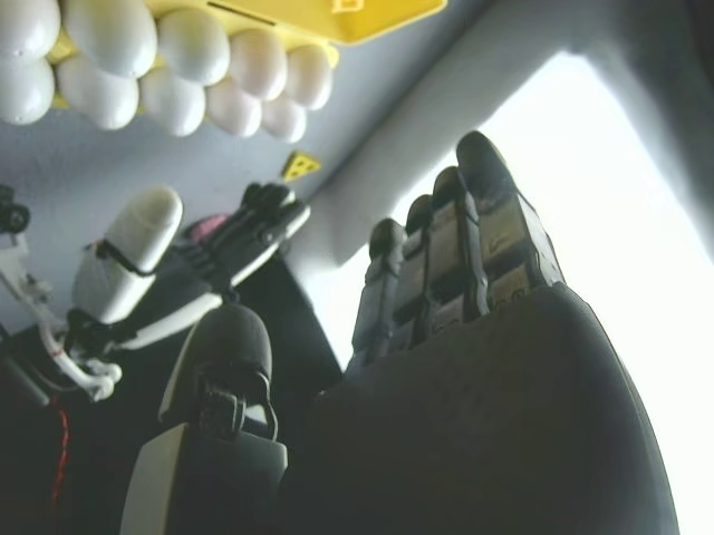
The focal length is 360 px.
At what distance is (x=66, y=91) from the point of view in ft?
0.594

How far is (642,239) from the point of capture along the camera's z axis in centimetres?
31.5

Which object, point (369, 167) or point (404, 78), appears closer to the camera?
point (404, 78)

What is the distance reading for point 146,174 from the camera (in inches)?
12.81

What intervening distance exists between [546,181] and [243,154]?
0.984ft

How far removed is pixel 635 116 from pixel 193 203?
1.407ft

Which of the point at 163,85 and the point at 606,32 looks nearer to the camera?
the point at 163,85

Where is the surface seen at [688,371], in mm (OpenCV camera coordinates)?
(291, 88, 333)

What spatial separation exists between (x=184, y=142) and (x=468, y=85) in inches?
10.75

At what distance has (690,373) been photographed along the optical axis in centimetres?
33.3

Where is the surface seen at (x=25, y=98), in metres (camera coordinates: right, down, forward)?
(-0.161, -0.082, 0.159)

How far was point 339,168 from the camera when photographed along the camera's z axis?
0.495 metres

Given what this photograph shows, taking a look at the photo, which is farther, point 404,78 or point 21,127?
point 404,78

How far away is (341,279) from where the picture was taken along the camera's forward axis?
0.559 metres

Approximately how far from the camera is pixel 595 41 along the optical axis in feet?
0.938

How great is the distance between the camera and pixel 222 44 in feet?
0.640

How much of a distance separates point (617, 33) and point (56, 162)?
1.436ft

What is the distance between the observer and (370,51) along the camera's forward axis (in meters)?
0.324

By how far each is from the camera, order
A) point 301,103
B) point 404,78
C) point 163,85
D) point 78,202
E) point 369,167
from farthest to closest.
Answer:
1. point 369,167
2. point 404,78
3. point 78,202
4. point 301,103
5. point 163,85

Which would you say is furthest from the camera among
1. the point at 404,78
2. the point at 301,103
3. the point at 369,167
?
the point at 369,167

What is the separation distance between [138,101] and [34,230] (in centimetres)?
21.0

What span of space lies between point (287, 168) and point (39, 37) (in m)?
0.283

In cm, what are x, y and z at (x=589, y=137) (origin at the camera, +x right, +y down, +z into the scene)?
(18.3, -12.1, 31.2)
